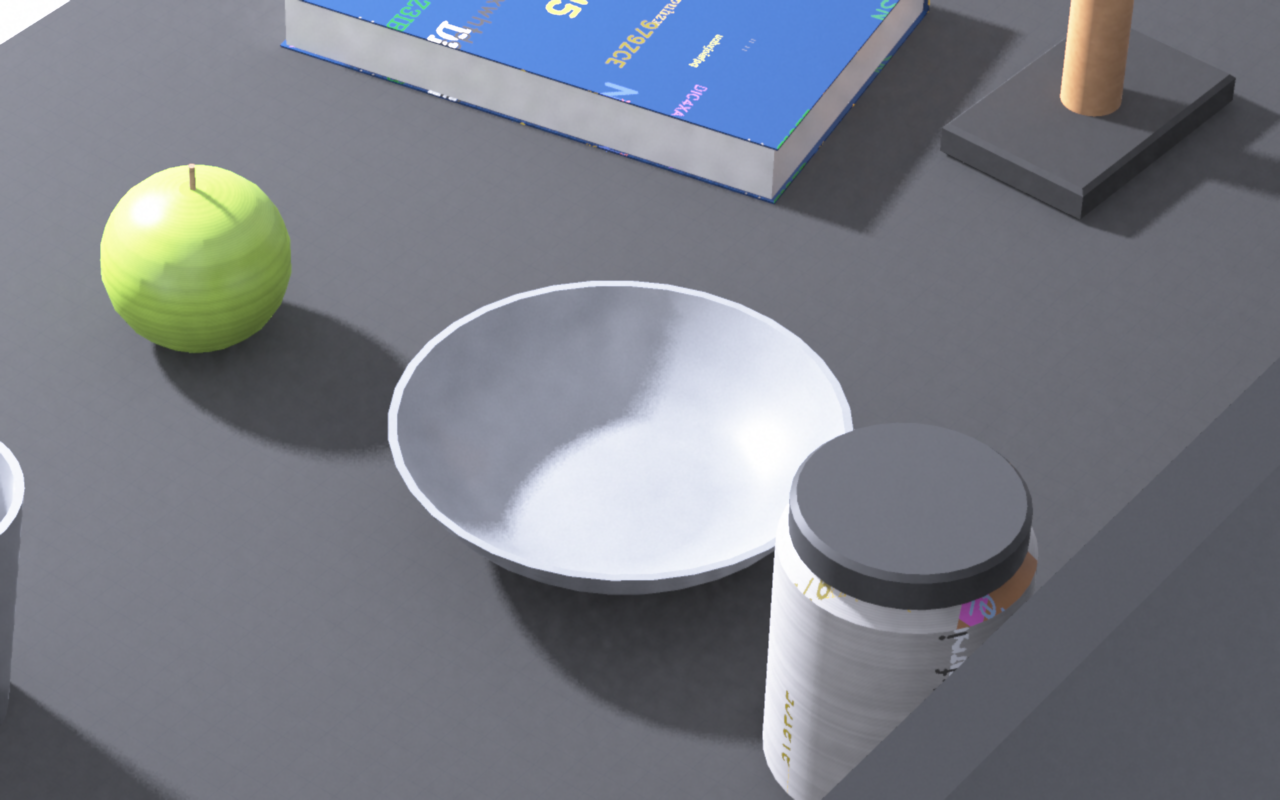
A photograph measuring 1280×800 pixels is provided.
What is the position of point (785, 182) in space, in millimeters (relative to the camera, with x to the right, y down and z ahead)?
(57, -85, 1607)

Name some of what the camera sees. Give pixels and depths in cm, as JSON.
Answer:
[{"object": "bowl", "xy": [613, 433], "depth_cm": 148.2}]

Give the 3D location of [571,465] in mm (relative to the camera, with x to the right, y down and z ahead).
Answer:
(-24, 23, 1468)

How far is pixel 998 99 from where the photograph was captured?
1.630m

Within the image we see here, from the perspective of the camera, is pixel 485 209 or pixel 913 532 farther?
pixel 485 209

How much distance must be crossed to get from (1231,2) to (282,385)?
46.0 cm

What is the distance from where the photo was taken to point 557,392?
1.489m

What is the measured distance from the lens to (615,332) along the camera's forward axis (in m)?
1.496

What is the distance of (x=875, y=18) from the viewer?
165.0cm

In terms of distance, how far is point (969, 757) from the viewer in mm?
868

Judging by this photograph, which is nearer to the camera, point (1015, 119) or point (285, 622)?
point (285, 622)

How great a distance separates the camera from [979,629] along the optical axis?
1.279 m

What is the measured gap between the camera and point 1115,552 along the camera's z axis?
92.0 centimetres

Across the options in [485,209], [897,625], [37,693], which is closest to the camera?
[897,625]

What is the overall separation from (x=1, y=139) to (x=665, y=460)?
0.322m

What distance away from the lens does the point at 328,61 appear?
65.42 inches

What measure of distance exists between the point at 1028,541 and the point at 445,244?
35.9cm

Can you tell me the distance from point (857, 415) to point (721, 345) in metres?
0.057
